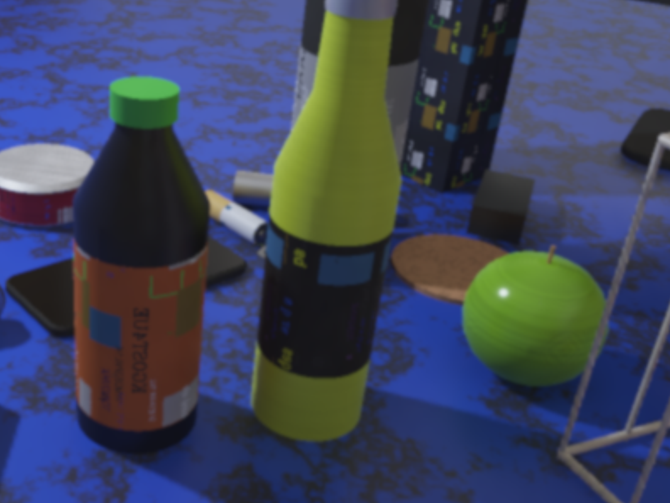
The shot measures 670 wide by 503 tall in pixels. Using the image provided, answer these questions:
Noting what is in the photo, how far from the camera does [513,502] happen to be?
439mm

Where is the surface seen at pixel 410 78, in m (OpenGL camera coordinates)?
(0.046, 0.108, -0.560)

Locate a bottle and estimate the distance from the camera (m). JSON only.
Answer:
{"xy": [139, 276], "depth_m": 0.380}

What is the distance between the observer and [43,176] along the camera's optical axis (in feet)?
2.011

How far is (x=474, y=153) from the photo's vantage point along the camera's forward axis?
770 millimetres

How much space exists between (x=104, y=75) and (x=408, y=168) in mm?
376

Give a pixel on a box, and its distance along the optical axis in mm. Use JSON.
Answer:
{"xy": [464, 53], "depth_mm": 706}

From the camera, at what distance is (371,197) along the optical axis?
39.6 centimetres

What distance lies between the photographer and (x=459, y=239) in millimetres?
676

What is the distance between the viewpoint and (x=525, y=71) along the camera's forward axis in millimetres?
1122

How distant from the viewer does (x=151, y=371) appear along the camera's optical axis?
406 millimetres

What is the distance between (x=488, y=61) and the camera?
0.726 meters

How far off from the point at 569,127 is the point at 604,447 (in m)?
0.527

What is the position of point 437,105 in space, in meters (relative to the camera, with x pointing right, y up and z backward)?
(0.083, 0.120, -0.737)
